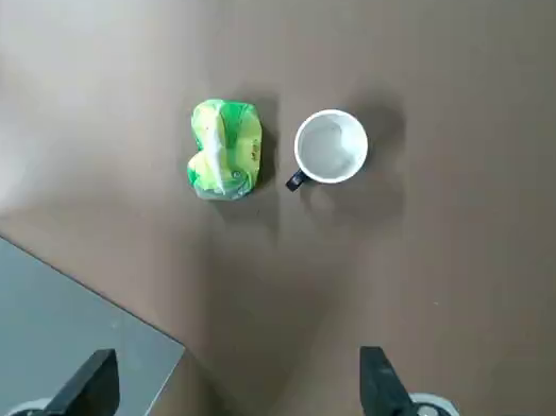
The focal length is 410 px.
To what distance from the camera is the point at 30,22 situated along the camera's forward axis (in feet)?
2.048

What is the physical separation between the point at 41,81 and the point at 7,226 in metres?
0.239

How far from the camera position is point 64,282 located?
2.023 feet

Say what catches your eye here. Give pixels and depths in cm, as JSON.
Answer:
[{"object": "mug", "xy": [333, 146], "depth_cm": 62.1}, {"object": "tissue", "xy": [226, 149], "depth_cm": 58.0}]

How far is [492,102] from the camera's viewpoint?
2.003 ft

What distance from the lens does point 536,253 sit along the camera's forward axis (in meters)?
0.623

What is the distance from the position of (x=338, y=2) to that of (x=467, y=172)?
0.316m

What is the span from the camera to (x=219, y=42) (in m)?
0.618

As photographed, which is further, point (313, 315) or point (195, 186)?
point (313, 315)

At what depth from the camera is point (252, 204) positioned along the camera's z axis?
633 mm

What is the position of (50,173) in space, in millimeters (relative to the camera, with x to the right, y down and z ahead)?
(-361, -55, 639)

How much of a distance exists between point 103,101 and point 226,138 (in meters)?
0.216

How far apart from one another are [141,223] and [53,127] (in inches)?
8.10

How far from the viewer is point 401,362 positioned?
63.9 cm

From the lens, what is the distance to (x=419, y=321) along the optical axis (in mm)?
634

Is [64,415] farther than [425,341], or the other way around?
[425,341]

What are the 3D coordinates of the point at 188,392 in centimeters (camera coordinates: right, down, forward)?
(-14.3, 29.5, 65.0)

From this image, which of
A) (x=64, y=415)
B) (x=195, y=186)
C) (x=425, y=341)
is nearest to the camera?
(x=64, y=415)
